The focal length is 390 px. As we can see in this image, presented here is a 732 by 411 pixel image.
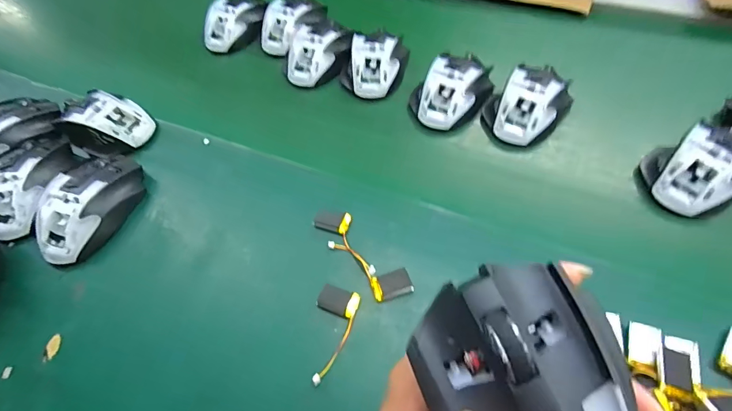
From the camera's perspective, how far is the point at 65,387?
0.307 meters

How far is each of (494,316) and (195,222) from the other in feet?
1.085

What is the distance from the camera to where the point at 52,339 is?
32.6 cm

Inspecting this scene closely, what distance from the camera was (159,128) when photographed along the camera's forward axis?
45.1 cm

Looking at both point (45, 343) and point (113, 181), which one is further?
point (113, 181)

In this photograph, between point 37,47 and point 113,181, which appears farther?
point 37,47

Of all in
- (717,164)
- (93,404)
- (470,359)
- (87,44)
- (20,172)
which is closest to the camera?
(470,359)

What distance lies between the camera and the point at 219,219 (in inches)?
14.98

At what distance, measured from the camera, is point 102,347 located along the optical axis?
0.322 meters

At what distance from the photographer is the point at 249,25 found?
545mm

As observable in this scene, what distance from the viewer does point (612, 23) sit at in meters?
0.538

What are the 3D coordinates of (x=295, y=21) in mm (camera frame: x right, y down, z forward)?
(-93, -245, 523)

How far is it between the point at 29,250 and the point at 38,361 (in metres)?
0.117

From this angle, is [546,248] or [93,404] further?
[546,248]

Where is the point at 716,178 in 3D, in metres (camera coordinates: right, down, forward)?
(0.301, -0.023, 0.338)

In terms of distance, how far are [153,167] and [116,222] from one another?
0.242ft

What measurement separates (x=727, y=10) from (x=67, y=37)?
1312 millimetres

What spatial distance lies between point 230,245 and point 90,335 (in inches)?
5.17

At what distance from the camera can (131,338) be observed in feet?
1.061

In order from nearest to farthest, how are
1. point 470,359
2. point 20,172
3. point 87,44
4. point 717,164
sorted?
point 470,359 < point 717,164 < point 20,172 < point 87,44

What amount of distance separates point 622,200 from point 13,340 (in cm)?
55.8

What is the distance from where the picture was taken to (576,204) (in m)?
0.392

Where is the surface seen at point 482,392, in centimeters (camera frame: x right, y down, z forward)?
(3.6, 5.8, 12.2)
